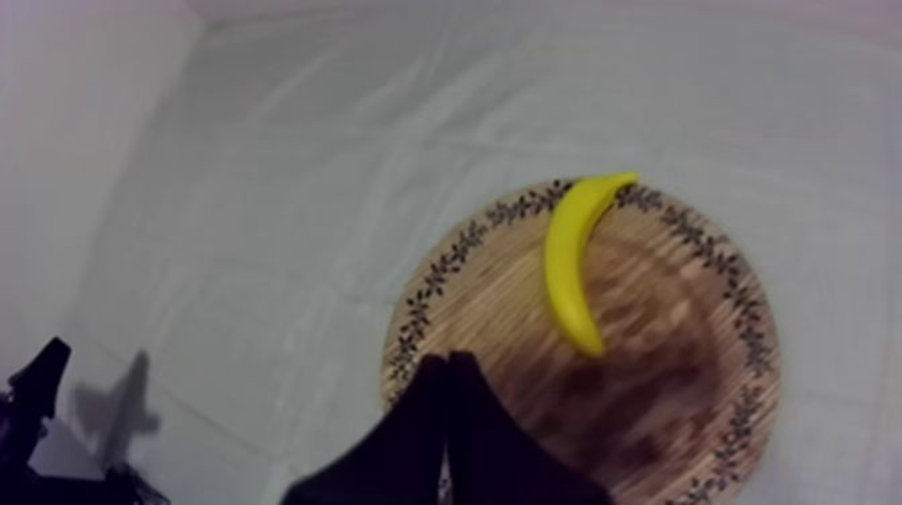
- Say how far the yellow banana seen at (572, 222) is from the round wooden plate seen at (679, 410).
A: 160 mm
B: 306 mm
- A: 160 mm
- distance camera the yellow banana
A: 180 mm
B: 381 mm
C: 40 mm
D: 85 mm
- B: 381 mm
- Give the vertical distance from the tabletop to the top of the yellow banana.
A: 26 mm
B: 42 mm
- B: 42 mm
